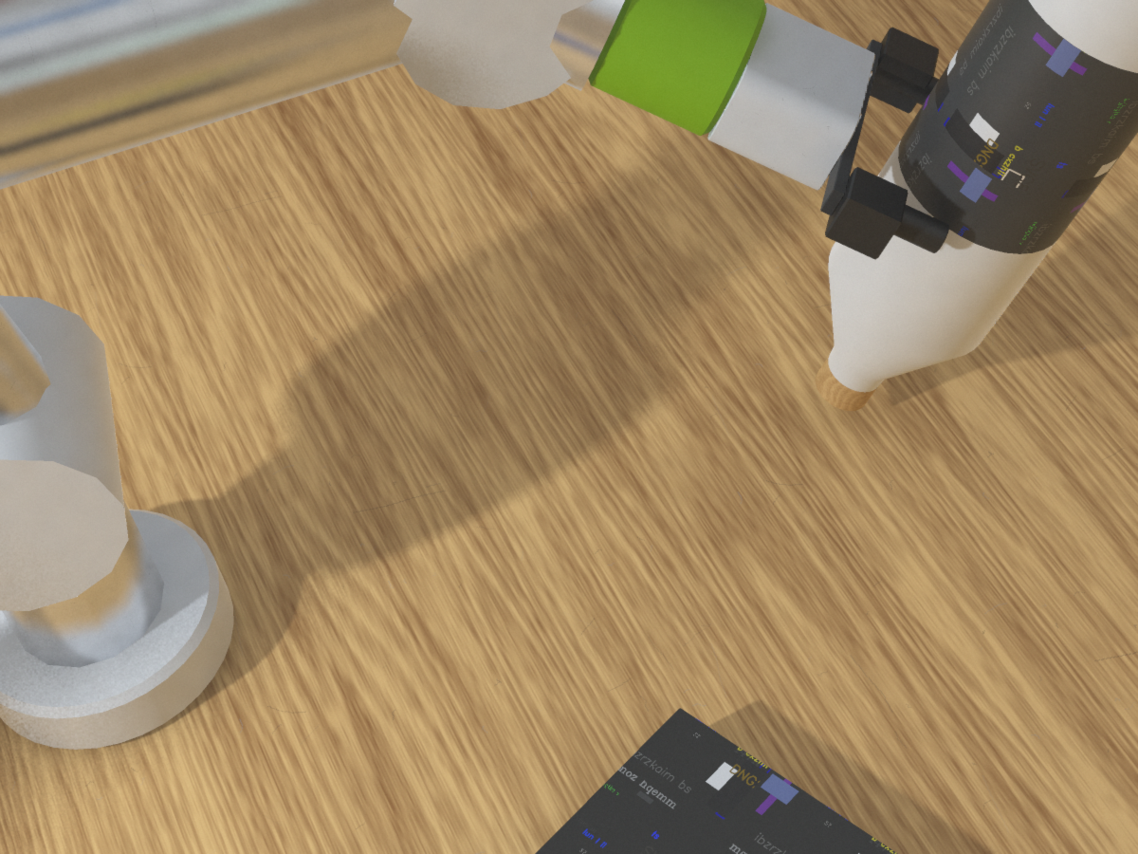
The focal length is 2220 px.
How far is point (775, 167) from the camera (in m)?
1.034
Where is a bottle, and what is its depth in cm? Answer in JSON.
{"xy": [988, 182], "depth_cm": 99.9}
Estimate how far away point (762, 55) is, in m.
1.018
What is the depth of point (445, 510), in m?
1.178
